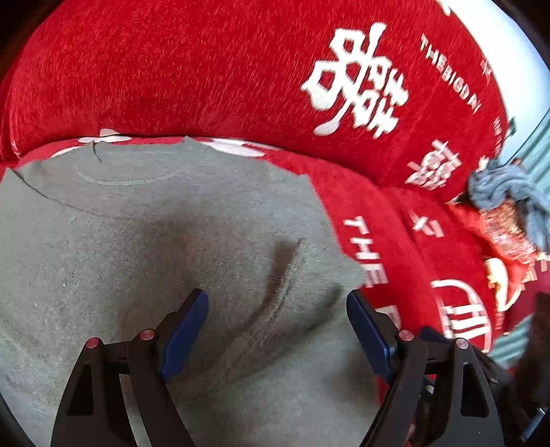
Which object lies further away from the lens, the backrest cushion located at (171,69) or pixel (293,87)? Pixel (293,87)
Depth reading at the sleeve ridge located at (271,309)? 14.3 centimetres
Please tell me the depth of pixel (206,302) as seen from the camera. 11.0 centimetres
Distance between the backrest cushion located at (171,69) and the sleeve ridge located at (271,309) please 25.8 centimetres
Give the 3D distance separating pixel (280,89) and pixel (405,290). 28.3 centimetres
Pixel (440,182) vs pixel (353,119): how much deeper into the scene is the first? 17.3 centimetres
Distance from camera to pixel (142,141): does it exceed 10 centimetres? (Y/N) Y
